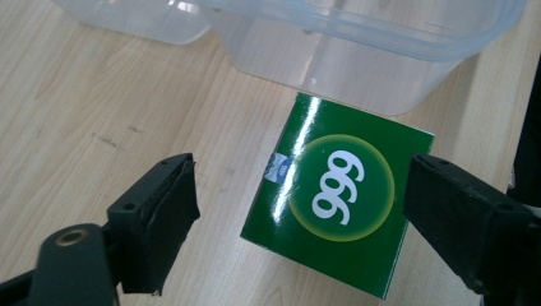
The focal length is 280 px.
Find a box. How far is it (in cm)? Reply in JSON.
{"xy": [326, 218], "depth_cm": 13.9}
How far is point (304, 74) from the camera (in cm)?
21.3
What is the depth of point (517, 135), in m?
0.21
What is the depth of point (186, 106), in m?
0.25
